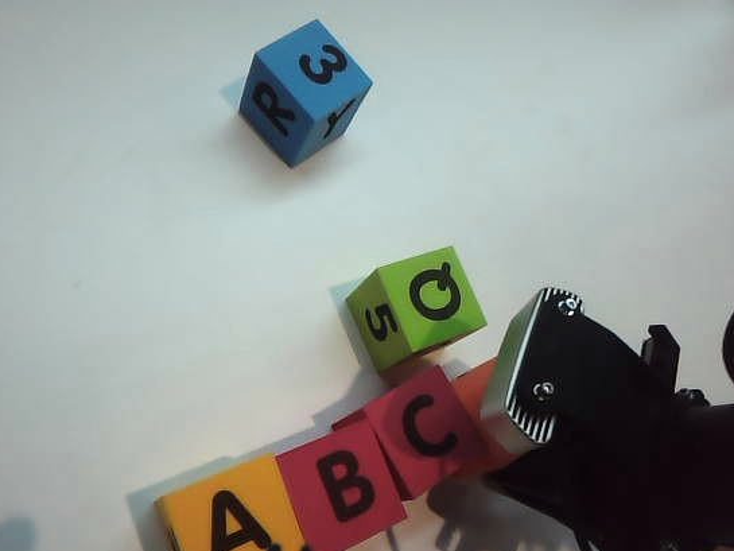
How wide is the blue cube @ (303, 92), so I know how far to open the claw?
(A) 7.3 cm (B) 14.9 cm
(A)
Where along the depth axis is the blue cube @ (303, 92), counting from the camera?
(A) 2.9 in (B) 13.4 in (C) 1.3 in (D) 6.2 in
(B)
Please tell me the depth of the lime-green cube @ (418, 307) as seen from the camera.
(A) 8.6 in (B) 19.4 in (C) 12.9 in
(C)
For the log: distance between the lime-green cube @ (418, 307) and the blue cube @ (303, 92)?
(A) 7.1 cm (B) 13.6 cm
(B)
